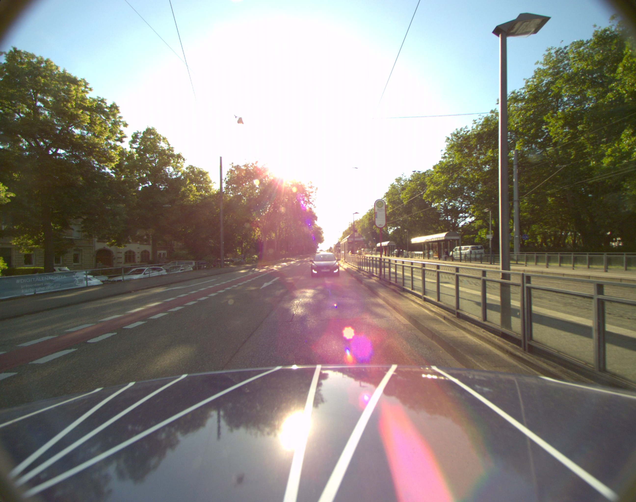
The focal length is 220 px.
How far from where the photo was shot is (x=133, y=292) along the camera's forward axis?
10.4 metres

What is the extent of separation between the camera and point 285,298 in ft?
27.4

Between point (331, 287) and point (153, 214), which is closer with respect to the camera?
point (331, 287)

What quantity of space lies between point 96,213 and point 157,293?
41.2 ft

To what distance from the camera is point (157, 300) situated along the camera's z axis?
28.6 feet

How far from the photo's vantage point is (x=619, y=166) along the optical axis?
51.0 feet

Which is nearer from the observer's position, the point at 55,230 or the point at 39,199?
the point at 39,199

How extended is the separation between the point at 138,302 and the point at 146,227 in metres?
20.5

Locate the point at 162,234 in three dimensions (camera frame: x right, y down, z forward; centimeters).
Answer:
(-1809, -215, 2574)

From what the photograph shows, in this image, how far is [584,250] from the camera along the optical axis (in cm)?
2532

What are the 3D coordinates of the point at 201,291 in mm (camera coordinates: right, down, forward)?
(-5580, 1790, 10599)

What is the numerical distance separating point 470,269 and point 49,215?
105 ft

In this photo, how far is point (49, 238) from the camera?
16.8 meters

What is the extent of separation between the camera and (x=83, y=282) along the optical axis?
10.8 m

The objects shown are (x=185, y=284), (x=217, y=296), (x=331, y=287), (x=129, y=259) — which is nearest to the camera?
(x=217, y=296)

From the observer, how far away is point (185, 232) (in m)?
33.6

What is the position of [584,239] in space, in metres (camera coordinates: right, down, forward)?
(30.49, -1.57, 25.67)

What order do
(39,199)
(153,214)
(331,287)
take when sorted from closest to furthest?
(331,287)
(39,199)
(153,214)

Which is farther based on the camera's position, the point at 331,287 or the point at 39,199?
the point at 39,199

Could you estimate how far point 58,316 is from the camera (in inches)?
271

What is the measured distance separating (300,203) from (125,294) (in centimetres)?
4018

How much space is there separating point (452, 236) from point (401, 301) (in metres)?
19.6

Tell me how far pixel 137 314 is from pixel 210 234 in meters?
32.5
